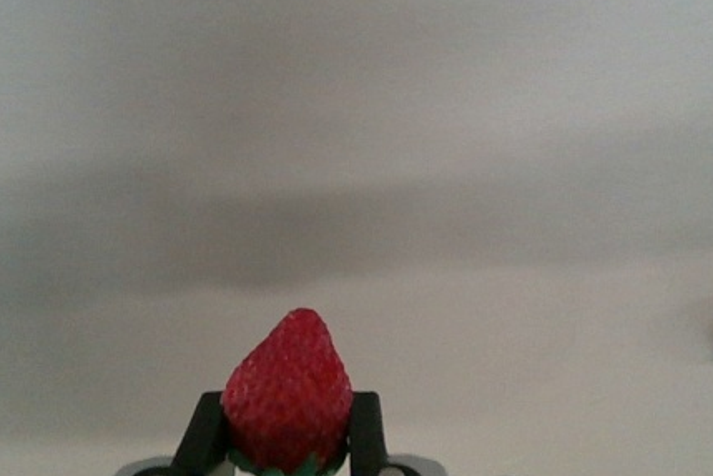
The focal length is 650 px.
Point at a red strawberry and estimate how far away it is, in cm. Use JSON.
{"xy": [286, 398], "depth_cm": 13.6}
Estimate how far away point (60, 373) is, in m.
0.273
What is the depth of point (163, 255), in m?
0.238
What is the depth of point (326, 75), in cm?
20.0
